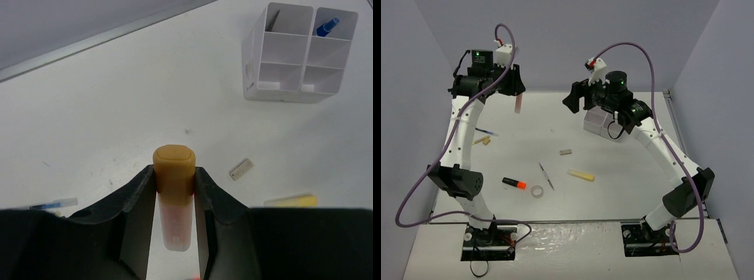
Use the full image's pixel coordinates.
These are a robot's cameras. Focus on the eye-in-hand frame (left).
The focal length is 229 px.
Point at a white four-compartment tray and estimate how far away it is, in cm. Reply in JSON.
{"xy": [291, 93], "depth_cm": 48.2}
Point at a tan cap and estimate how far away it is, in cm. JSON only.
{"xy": [174, 166], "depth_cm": 12.2}
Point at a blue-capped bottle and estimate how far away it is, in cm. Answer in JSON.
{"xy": [326, 26], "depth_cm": 44.5}
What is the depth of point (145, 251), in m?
0.103
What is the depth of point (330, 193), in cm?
52.3
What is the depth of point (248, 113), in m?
0.522
